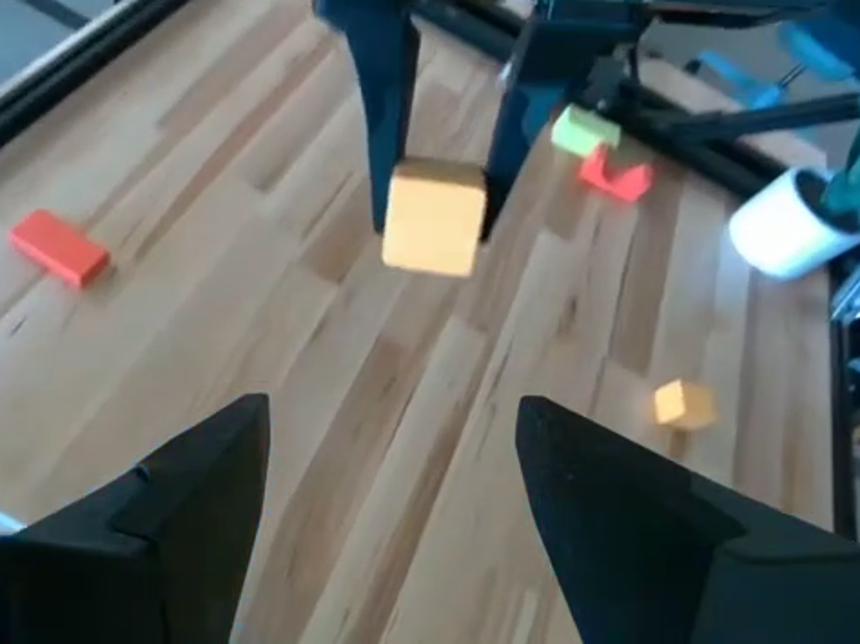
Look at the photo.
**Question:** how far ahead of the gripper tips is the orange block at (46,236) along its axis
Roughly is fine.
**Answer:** The gripper's remaining advance to be level with the orange block at (46,236) is 12 inches.

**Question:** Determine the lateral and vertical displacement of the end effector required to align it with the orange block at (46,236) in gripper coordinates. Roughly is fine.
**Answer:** The alignment correction needed for the orange block at (46,236) in gripper coordinates is 9 inches to the left and 1 inch down.

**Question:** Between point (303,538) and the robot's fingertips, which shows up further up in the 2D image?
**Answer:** The robot's fingertips are further up in the 2D image.

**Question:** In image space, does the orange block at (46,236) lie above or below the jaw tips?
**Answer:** In the picture, the orange block at (46,236) is above the jaw tips.

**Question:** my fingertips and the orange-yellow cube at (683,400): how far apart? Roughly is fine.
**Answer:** From the fingertips, the distance to the orange-yellow cube at (683,400) comes to 17 inches.

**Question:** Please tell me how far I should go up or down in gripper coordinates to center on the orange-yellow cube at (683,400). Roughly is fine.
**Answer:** For the arm to point straight at the orange-yellow cube at (683,400), its up/down shift in the gripper's own frame is 6 inches down.

